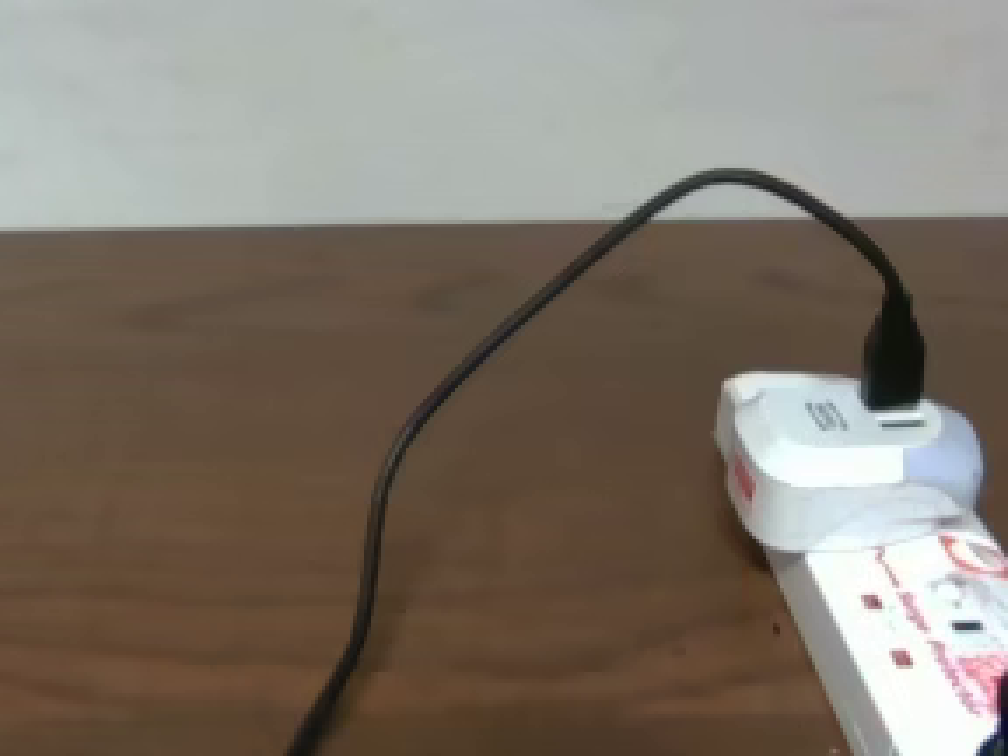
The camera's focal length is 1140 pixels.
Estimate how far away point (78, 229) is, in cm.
61.9
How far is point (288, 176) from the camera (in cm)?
60.3
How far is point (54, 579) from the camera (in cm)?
37.3
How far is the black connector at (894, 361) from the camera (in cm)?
34.4
